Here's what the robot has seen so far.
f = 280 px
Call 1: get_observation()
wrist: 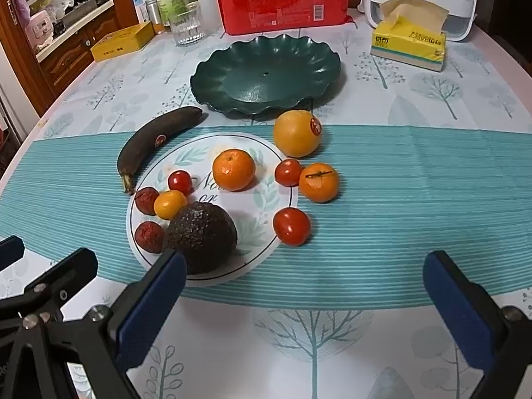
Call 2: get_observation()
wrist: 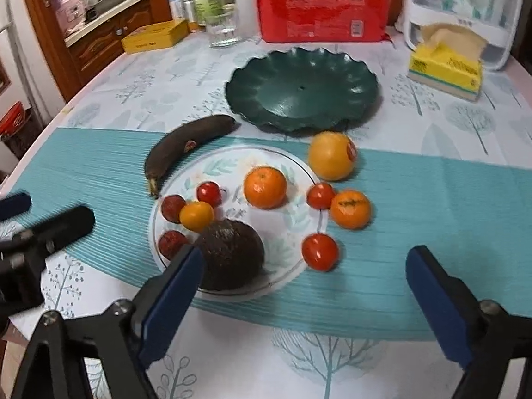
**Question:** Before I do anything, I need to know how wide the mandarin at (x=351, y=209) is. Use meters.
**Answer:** 0.041

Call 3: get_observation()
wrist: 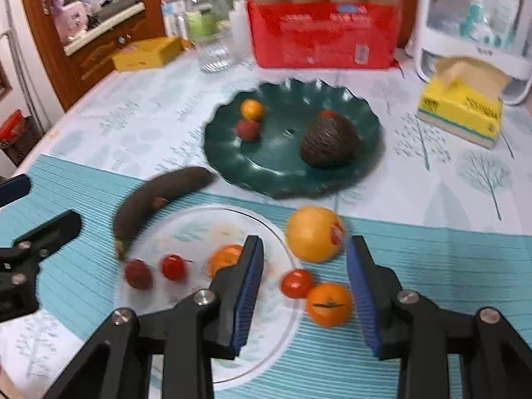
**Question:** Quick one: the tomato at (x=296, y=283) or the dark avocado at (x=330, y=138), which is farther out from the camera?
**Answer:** dark avocado

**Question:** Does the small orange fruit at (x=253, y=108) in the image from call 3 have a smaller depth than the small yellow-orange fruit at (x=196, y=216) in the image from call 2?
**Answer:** No

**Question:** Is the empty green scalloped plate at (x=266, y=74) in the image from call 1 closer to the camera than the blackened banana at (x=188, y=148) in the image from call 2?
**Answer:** No

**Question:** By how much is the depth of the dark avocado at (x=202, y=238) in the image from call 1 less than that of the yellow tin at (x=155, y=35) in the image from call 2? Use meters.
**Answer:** 0.407

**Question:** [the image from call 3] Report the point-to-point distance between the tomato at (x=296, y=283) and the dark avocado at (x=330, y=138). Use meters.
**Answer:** 0.160

